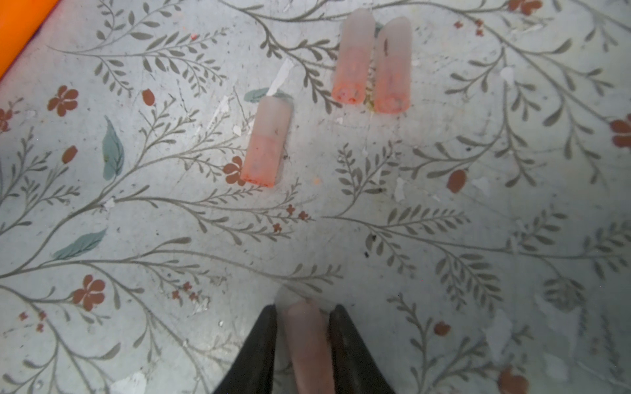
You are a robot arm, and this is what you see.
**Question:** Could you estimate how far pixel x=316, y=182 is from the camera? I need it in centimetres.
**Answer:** Somewhere near 10.5 cm.

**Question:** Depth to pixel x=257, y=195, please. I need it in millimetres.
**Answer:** 106 mm.

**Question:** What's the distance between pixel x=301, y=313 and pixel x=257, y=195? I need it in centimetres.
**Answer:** Somewhere around 5.3 cm.

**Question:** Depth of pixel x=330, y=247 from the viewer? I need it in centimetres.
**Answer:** I'd say 10.0 cm.

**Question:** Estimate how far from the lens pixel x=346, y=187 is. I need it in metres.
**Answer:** Around 0.103 m.

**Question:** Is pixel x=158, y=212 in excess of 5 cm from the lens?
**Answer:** yes

